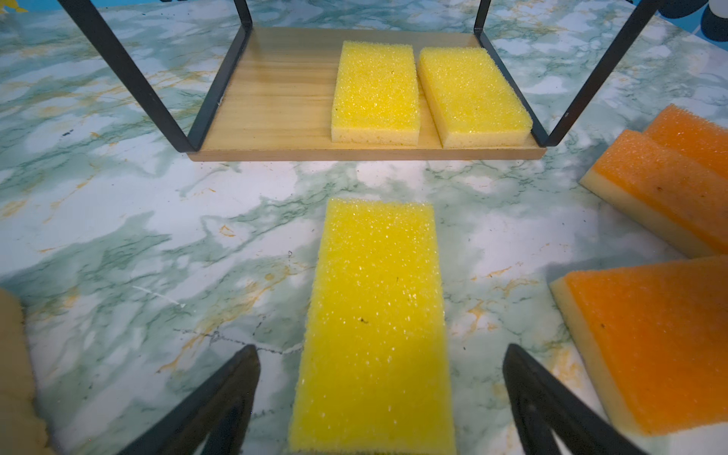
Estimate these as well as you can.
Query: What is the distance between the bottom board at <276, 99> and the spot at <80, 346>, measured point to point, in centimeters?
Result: Approximately 20cm
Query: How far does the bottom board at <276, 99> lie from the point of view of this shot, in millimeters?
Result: Approximately 232mm
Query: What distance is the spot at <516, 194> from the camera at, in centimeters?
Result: Approximately 20cm
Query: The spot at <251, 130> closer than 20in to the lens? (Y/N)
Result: Y
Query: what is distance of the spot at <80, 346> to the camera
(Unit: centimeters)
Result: Approximately 13cm
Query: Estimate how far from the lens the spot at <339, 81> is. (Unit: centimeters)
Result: Approximately 21cm
